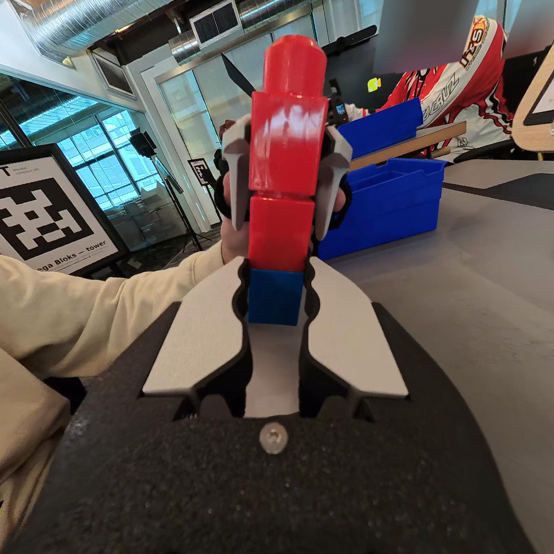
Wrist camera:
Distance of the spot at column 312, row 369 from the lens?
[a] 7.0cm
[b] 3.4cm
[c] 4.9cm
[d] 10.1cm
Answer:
a
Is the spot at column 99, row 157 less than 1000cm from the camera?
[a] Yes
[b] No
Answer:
a
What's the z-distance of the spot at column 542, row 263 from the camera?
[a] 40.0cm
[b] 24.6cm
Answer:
b
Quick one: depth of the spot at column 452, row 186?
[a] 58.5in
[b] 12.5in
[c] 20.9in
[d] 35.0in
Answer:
c
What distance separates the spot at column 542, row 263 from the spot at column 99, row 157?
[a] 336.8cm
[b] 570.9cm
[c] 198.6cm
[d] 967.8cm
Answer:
b
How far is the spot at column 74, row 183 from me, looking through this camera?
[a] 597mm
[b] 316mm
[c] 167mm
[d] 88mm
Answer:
a
